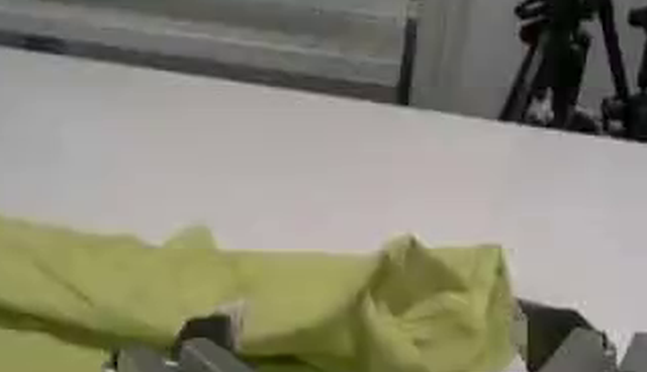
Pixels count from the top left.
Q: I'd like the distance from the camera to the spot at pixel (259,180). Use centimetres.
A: 46.4
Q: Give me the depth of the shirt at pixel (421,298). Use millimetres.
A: 320
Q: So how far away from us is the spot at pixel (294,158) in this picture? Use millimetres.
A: 503
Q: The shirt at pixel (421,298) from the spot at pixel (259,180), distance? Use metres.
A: 0.179
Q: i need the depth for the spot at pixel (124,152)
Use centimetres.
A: 49.4
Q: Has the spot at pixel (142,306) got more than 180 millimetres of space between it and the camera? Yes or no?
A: yes
